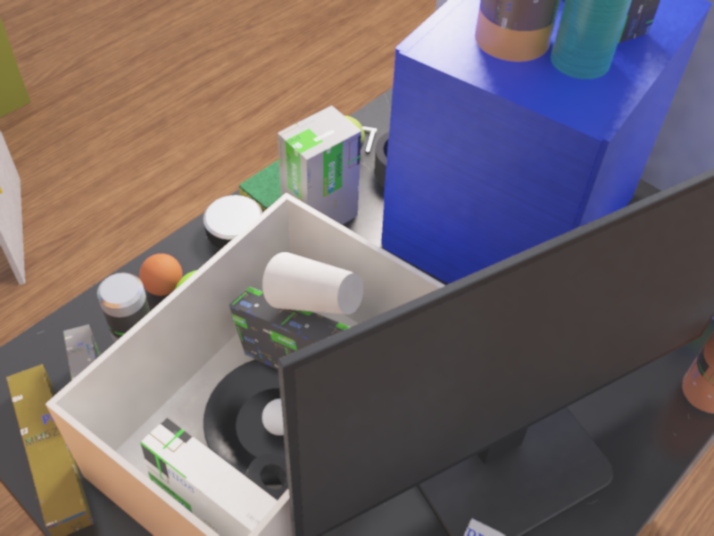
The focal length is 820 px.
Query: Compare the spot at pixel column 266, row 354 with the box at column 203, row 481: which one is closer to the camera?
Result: the box at column 203, row 481
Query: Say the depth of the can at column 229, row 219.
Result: about 1.186 m
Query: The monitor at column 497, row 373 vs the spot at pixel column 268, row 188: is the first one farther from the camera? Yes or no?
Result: no
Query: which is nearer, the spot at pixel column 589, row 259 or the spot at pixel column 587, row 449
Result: the spot at pixel column 589, row 259
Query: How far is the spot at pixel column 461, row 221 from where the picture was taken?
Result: about 1.066 m
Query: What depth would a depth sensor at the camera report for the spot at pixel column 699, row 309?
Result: about 0.941 m
